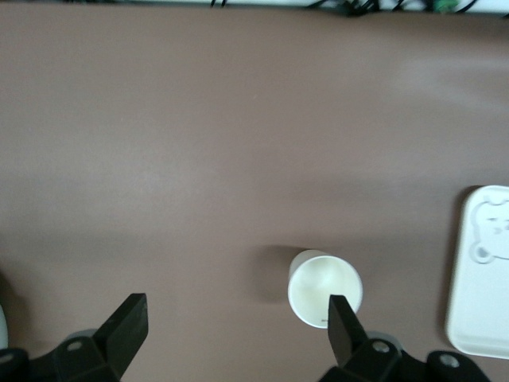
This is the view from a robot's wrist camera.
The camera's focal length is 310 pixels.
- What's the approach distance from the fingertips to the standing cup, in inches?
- Around 9.0 inches to go.
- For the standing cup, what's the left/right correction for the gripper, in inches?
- Roughly 3.9 inches right for the standing cup.
